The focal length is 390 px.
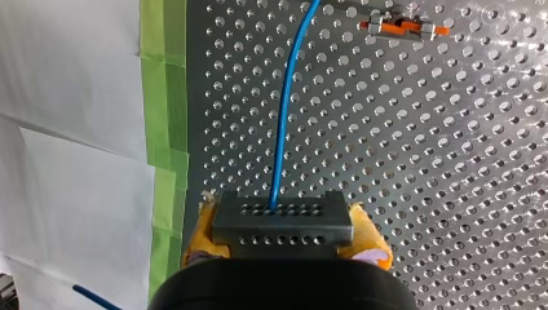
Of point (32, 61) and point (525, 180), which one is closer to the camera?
point (525, 180)

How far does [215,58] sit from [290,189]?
153mm

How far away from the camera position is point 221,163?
0.42 m

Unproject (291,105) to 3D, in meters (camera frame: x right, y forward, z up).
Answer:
(0.015, 0.378, 0.059)

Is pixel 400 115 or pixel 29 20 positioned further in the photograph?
pixel 29 20

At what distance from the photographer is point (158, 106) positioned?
1.371 ft

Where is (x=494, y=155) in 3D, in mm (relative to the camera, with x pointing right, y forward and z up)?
(194, 346, 9)

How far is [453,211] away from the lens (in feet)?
1.23

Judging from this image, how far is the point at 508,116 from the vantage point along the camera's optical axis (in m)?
0.33

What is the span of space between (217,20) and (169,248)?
0.28 meters

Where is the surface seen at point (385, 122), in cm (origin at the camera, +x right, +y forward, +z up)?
(10.2, 36.1, 4.1)

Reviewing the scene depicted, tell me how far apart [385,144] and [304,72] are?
0.334 ft

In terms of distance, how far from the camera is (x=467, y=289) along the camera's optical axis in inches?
15.79

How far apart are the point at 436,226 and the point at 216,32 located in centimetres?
28.5

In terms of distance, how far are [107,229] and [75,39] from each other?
240mm

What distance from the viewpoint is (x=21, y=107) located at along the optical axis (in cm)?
48.2

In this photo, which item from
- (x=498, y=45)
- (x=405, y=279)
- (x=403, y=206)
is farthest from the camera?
(x=405, y=279)

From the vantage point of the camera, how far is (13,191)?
55.1cm

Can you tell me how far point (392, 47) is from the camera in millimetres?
336

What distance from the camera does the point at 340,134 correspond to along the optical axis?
0.38 m

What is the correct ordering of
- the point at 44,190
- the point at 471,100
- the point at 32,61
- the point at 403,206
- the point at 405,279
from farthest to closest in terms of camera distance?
the point at 44,190
the point at 32,61
the point at 405,279
the point at 403,206
the point at 471,100

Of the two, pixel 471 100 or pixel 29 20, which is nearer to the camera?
pixel 471 100

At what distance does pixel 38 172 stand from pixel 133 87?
21.0 centimetres
